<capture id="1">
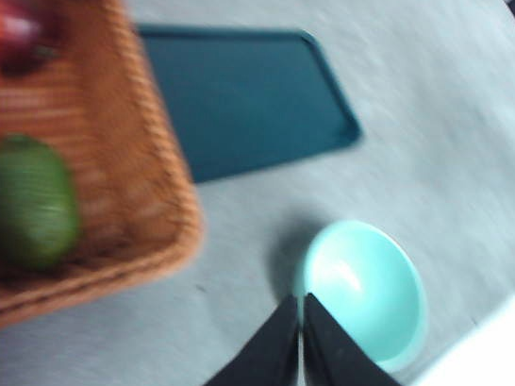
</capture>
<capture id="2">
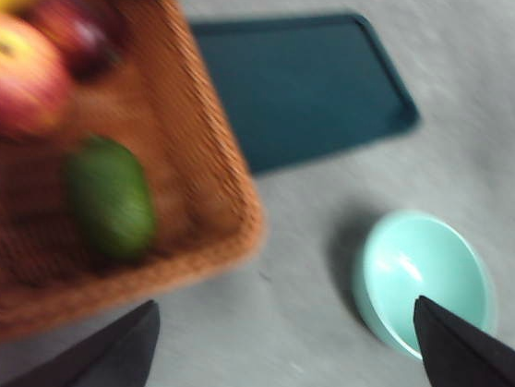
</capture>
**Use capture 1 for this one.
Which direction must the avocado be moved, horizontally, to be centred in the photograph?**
right

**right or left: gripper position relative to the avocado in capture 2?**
right

